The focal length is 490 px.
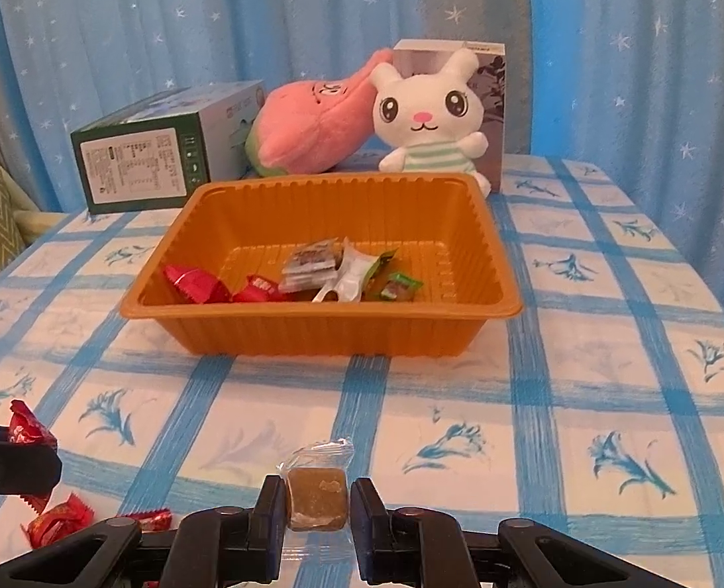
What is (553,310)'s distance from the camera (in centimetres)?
39.8

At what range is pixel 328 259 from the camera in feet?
1.315

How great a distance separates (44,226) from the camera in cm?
113.6

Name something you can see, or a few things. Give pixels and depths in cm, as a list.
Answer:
- box (146,157): 57.7 cm
- tray (318,317): 32.1 cm

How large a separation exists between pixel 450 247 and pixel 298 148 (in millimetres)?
243

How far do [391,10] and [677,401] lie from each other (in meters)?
0.749

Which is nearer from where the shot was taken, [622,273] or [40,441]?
[40,441]

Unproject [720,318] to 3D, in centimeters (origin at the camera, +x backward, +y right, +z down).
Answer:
(-38.4, 34.4, 0.8)

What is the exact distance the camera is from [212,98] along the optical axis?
628 mm

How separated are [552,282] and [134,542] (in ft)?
1.372

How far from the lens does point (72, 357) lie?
36.9 centimetres

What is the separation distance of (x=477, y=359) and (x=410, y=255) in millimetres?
143

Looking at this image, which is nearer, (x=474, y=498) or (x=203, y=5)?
(x=474, y=498)

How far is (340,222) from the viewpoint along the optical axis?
1.570 ft

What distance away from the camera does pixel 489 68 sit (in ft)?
1.730

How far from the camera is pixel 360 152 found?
27.57 inches

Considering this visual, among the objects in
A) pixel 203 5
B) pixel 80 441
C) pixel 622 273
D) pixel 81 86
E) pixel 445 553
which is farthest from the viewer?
pixel 81 86

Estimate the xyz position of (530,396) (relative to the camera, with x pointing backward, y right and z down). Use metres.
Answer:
(-0.319, 0.115, 0.066)
